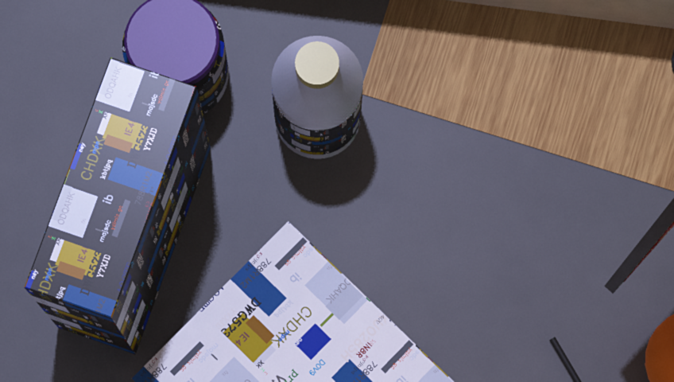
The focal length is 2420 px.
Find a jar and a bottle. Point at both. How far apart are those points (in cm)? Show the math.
Jar: at (179, 45), depth ~ 170.6 cm
Bottle: at (317, 96), depth ~ 166.4 cm
Offset across the image ~ 10.5 cm
Depth offset = 170.6 - 166.4 = 4.2 cm
Straight-line distance = sqrt(offset across the image**2 + depth offset**2) = sqrt(10.5**2 + 4.2**2) = 11.3 cm
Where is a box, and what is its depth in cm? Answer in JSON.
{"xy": [121, 206], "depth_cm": 158.7}
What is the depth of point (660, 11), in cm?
178.0
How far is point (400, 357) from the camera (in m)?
1.743
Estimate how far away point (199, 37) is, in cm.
170.7
